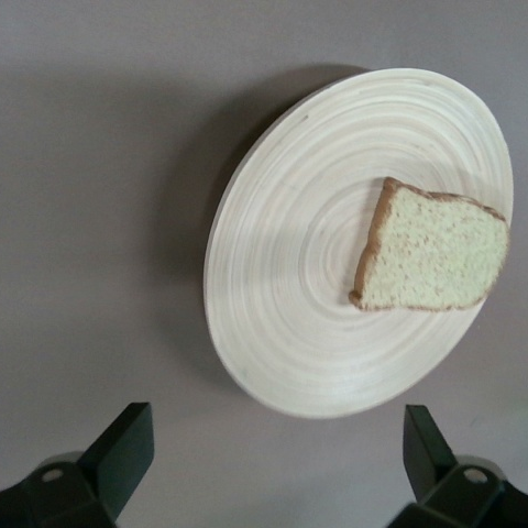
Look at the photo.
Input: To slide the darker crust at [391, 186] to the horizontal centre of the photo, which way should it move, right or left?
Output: Left
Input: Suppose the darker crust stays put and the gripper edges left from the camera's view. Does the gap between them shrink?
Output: No
